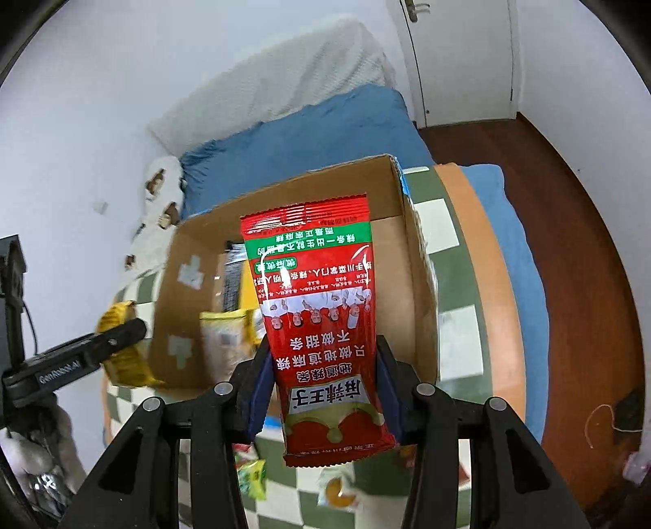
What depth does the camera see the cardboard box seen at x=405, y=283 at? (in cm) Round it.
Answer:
28
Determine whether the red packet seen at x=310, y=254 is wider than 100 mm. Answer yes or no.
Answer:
No.
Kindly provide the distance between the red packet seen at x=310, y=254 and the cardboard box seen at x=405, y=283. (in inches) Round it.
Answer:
8
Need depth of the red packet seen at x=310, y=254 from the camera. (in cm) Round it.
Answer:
10
